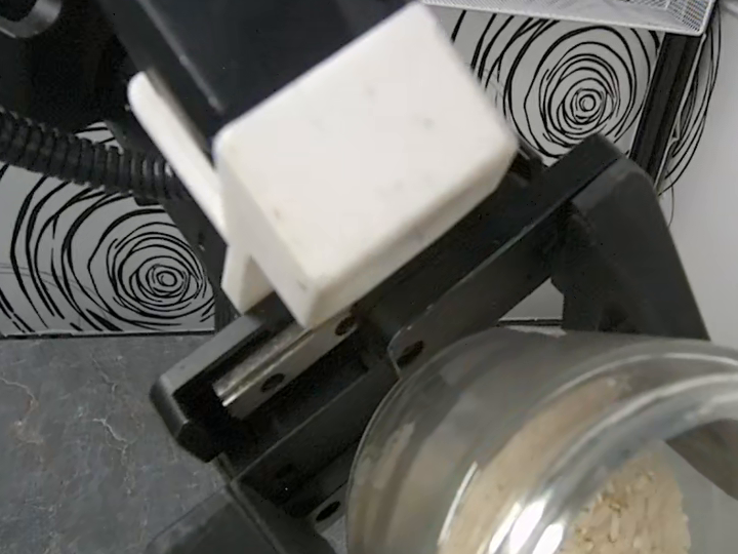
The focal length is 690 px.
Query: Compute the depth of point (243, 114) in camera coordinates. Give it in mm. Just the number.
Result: 78
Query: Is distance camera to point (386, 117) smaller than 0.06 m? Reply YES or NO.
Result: NO
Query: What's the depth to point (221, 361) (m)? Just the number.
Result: 0.152
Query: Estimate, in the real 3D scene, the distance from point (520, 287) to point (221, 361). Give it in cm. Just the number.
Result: 6.6
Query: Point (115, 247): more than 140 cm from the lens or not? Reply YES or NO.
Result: NO
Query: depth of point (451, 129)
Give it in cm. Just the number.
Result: 8.0
